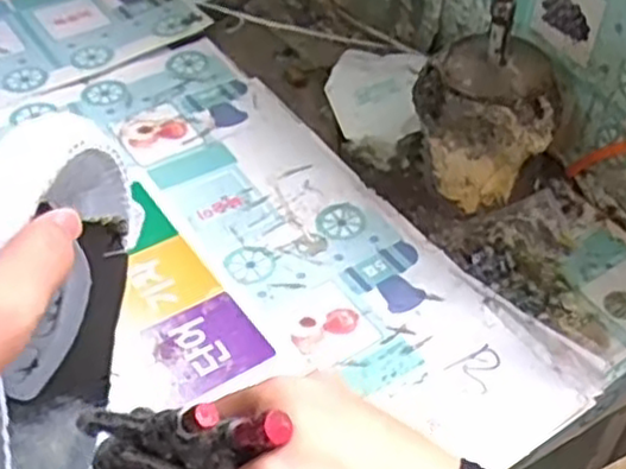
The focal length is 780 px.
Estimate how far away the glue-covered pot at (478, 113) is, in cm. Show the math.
Opposite edges: (478, 34), (477, 212)
Real size ≈ 14.1 cm
Size in the image = √((478 − 477)² + (212 − 34)²) = 178 px
Depth = focal length × real size ÷ size in the image = 780 × 14.1 ÷ 178 = 61.8 cm
